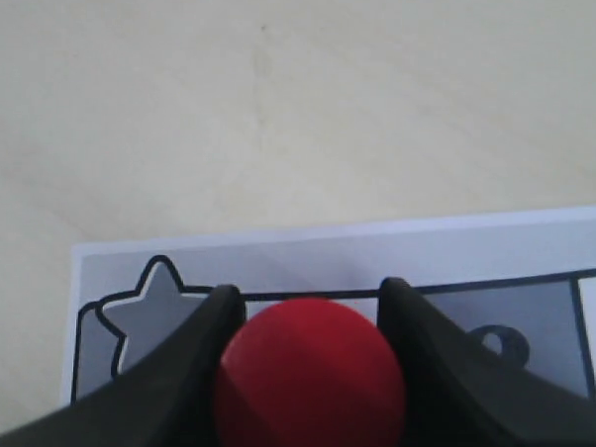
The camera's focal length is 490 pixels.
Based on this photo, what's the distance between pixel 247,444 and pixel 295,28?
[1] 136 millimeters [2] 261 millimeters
1

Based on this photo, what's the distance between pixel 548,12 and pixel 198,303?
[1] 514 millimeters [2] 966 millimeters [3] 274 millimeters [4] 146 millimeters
4

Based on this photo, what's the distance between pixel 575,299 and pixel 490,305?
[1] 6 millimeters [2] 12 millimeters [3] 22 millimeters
3

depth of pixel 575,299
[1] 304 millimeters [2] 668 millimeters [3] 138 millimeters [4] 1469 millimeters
3

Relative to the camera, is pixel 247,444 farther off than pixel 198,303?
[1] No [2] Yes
1

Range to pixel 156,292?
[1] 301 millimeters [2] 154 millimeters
2

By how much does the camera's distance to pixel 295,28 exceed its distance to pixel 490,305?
29 millimeters

